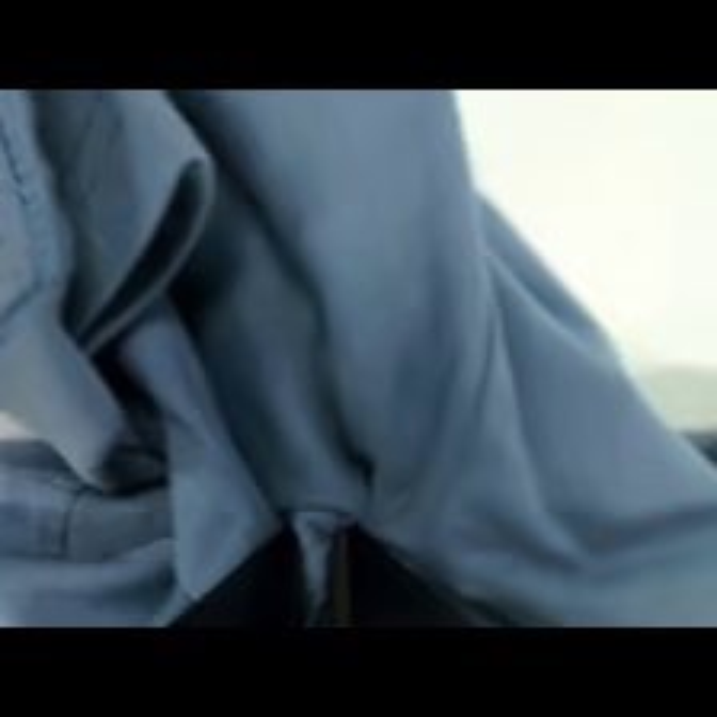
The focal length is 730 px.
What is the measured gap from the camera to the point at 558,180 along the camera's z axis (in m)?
0.177

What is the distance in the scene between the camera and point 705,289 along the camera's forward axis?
18.0cm

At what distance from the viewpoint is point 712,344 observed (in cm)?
18.4

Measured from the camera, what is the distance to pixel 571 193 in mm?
177

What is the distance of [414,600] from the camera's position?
0.458ft
